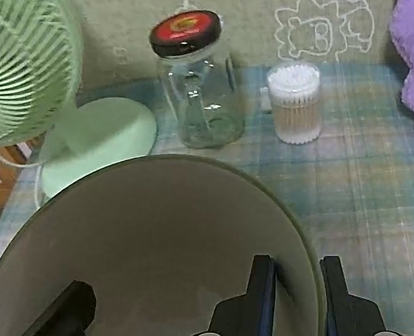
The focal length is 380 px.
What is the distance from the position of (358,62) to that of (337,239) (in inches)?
10.51

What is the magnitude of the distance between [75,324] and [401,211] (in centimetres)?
30.3

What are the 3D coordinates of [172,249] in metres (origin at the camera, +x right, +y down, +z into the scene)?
(-0.016, 0.034, 0.160)

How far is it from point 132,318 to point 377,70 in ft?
1.408

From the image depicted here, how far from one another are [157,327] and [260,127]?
1.064ft

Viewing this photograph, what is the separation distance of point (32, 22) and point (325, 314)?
0.276 m

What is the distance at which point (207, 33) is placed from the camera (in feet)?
1.141

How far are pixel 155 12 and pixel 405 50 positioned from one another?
12.23 inches

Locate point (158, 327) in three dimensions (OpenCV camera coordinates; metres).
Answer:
(-0.024, 0.069, 0.158)

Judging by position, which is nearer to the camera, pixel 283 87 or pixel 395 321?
pixel 395 321

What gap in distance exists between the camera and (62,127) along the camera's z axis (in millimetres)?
445

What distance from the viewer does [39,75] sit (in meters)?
0.288

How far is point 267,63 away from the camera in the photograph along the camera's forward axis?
1.653ft

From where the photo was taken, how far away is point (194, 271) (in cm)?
15.8

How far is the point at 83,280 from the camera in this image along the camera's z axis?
6.20 inches

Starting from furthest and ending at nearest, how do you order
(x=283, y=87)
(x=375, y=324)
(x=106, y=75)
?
1. (x=106, y=75)
2. (x=283, y=87)
3. (x=375, y=324)

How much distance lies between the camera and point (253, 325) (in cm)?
8.5

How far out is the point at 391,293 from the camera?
27.8cm

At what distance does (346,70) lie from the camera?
18.36 inches

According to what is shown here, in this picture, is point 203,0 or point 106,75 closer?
point 203,0

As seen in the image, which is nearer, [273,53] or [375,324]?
[375,324]

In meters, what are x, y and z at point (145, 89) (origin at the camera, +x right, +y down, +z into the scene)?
(-0.092, -0.112, 0.544)

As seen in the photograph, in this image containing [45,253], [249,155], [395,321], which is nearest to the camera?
[45,253]
